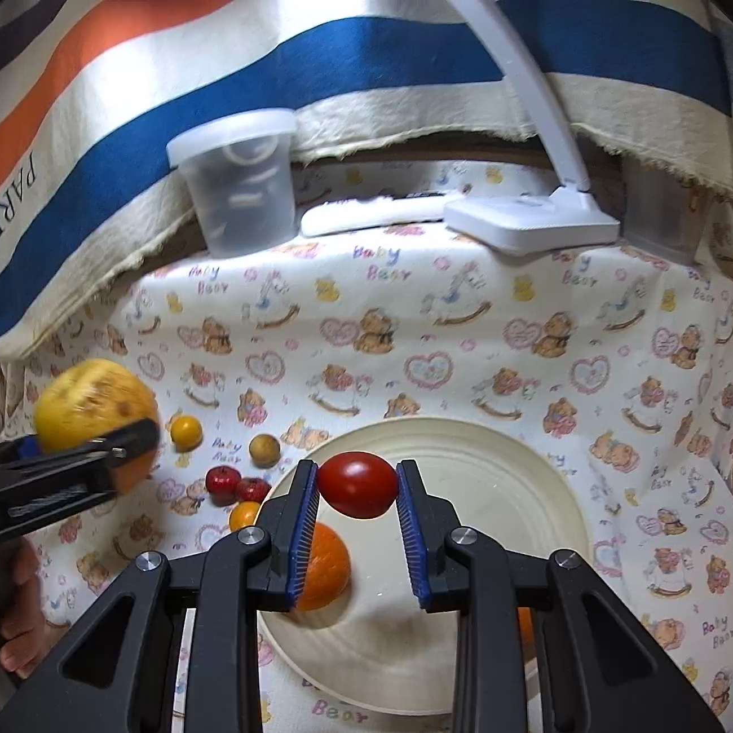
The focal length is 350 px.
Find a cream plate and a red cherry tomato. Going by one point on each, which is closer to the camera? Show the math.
Cream plate: at (377, 652), depth ≈ 13.8 cm
Red cherry tomato: at (358, 484), depth ≈ 10.6 cm
Compare the depths: 10.6 < 13.8
Closer to the camera: red cherry tomato
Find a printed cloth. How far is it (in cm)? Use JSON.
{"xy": [618, 360], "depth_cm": 21.5}
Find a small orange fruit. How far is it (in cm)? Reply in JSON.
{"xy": [327, 581], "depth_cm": 14.8}
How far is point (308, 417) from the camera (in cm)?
29.1
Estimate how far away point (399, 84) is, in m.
0.187
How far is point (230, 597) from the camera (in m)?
0.054
